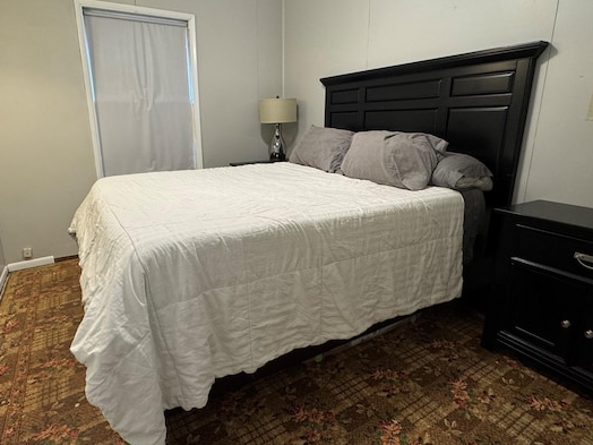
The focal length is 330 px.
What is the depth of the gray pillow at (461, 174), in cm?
192.9
